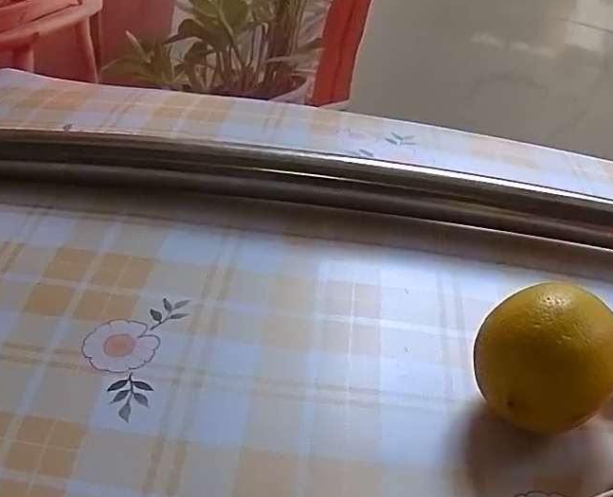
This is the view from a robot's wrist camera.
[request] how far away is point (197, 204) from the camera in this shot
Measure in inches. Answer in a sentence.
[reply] Point (197, 204) sits about 14.6 inches away.
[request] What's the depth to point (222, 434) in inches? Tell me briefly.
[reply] Roughly 9.6 inches.
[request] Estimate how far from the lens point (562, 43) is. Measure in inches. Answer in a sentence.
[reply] It's roughly 54.3 inches from the lens.
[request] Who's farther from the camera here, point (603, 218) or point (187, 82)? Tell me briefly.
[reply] Point (187, 82), by depth.
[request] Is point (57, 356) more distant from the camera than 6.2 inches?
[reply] yes
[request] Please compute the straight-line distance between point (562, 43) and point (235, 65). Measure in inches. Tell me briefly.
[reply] About 28.5 inches.
